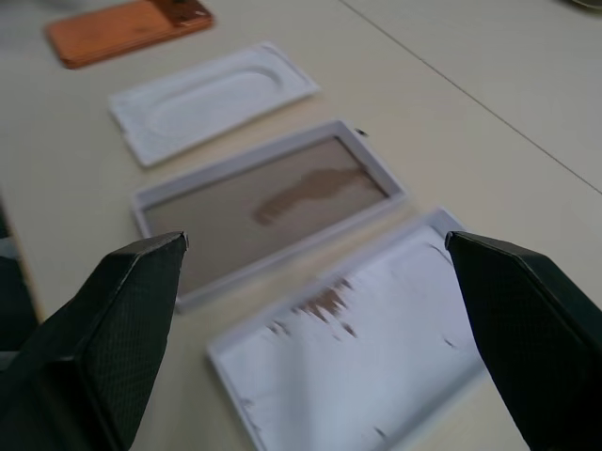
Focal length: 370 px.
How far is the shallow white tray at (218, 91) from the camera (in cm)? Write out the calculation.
True span: about 19.2 cm
Endpoints: (123, 134), (290, 60)
Span in the image = sqrt((290 - 123)^2 + (134 - 60)^2) = 183 px
Distance from the camera = focal length * true span / span in the image = 370 * 19.2 / 183 = 38.8 cm
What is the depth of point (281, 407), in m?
0.219
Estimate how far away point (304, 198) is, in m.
0.301
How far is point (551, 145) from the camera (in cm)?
35.1
